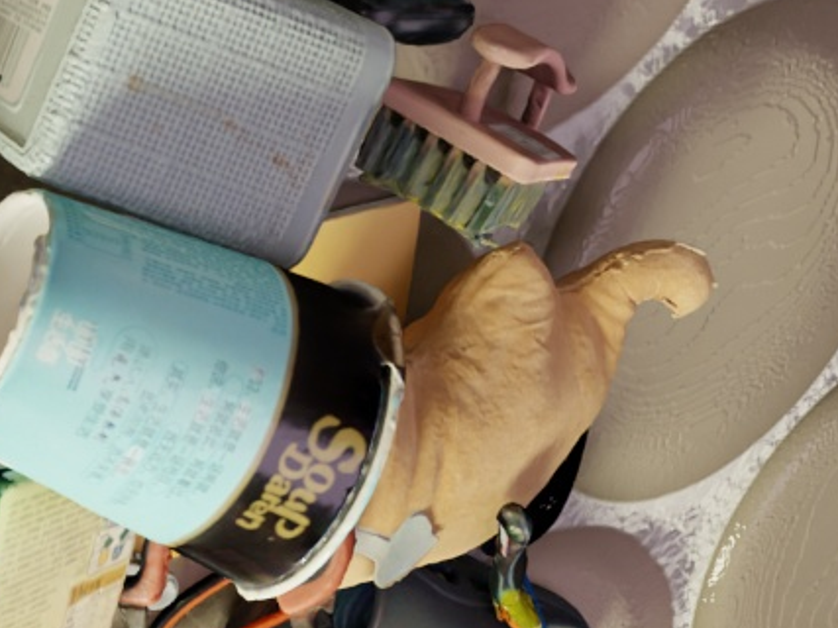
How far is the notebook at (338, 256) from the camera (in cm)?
72.0
